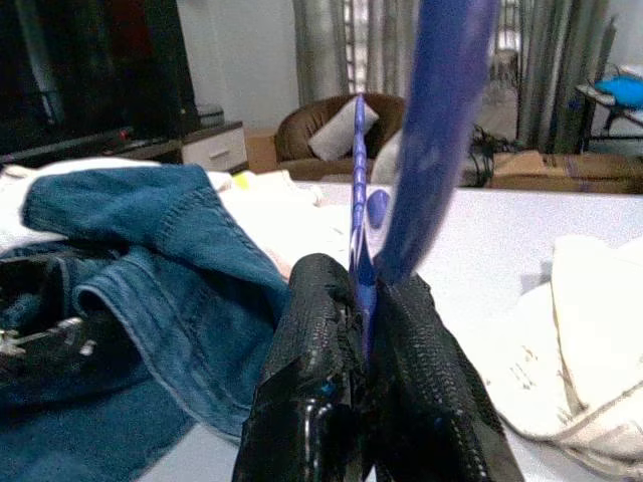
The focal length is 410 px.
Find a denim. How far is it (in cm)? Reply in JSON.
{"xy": [195, 293], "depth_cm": 25.8}
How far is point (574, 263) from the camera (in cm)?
34.7
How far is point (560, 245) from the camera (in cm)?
37.1
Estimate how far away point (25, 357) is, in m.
0.227
